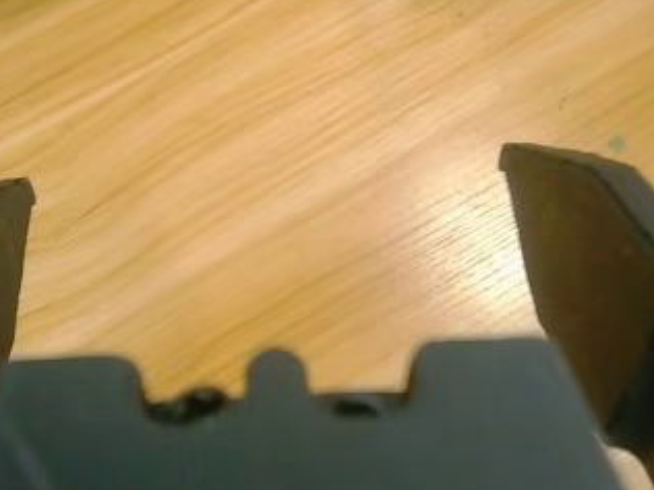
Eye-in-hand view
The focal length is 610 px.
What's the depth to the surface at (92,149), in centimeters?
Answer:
25.8 centimeters
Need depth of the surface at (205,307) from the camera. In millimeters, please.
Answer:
261 millimeters
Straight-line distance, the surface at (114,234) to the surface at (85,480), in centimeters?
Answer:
22.4 centimeters
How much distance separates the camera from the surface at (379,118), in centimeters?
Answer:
27.9 centimeters
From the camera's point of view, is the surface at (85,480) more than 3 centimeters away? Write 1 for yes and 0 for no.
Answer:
1
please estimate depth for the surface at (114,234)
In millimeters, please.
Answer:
257 millimeters
